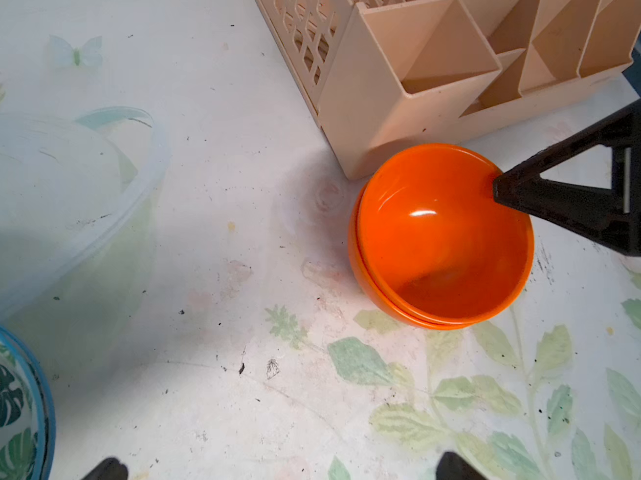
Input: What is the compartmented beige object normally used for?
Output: It is normally used for holding and organizing small items.
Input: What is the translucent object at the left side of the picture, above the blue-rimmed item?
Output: It appears to be a clear, rounded container with a pale rim.
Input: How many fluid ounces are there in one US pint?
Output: There are 16 US fluid ounces in one US pint.
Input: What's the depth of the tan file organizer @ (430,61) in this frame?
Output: 26.4 centimetres
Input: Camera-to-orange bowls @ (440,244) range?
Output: 26.3 centimetres
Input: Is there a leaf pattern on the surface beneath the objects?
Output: Yes, the surface is decorated with a pattern of green leaves.
